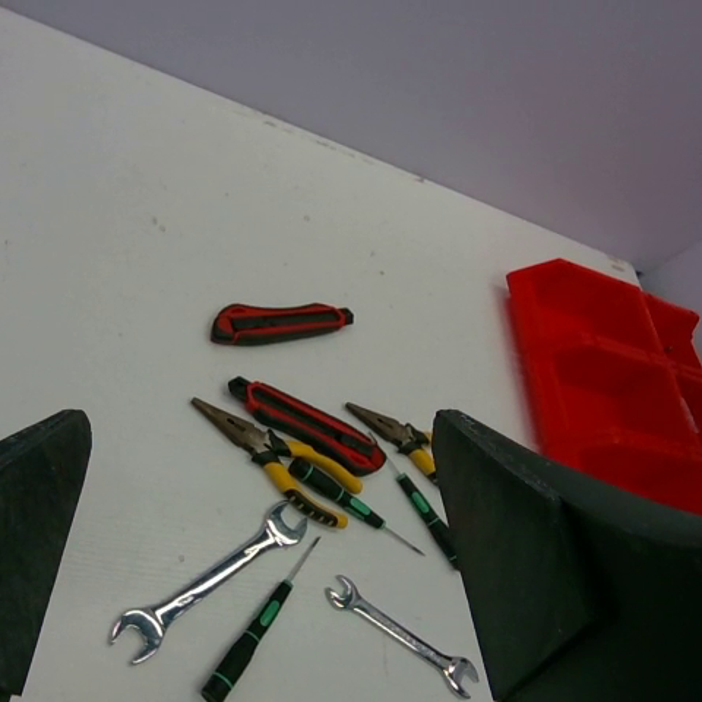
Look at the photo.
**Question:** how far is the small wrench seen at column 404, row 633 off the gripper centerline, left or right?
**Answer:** right: 10.5 cm

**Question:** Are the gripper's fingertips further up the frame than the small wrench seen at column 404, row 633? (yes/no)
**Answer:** yes

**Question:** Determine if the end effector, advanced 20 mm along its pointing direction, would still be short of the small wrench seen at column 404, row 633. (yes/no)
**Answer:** yes

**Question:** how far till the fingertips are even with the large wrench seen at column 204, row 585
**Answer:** about 5.1 cm

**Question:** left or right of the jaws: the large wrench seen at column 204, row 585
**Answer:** left

